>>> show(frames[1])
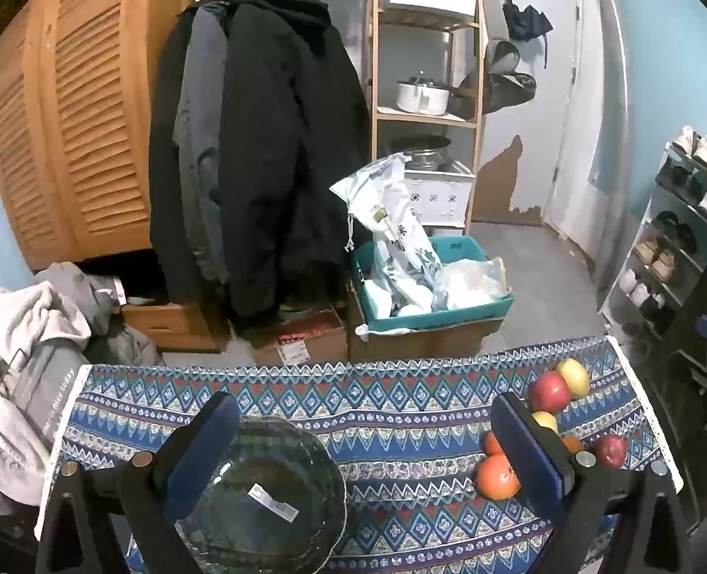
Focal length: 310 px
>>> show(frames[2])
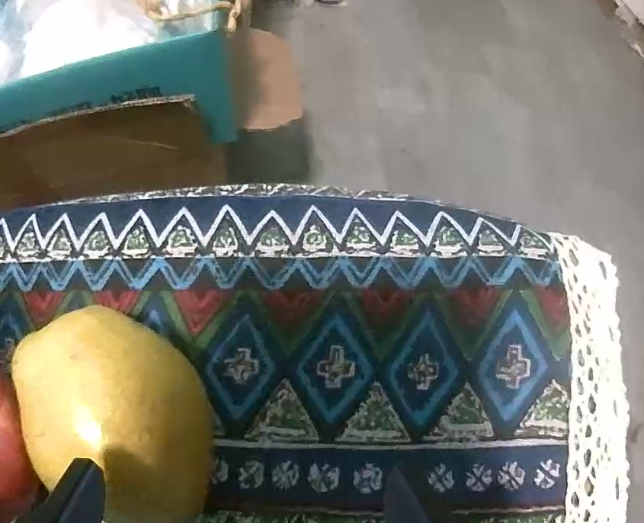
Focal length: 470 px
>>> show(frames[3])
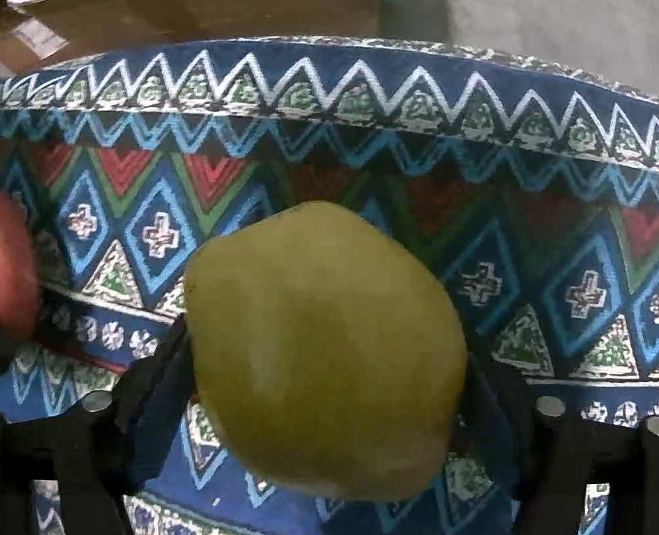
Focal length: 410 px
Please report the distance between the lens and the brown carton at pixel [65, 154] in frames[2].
34.9 cm

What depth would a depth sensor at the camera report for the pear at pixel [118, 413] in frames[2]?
11.6 cm

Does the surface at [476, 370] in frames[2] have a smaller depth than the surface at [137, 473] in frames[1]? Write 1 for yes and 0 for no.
0

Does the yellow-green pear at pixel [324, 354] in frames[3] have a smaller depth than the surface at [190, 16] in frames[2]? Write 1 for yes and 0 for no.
1

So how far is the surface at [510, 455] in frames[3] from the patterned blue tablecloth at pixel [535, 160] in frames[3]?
8.3 cm

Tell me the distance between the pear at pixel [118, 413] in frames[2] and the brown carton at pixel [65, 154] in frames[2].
31.3 cm

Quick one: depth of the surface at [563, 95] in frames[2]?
83.4 cm

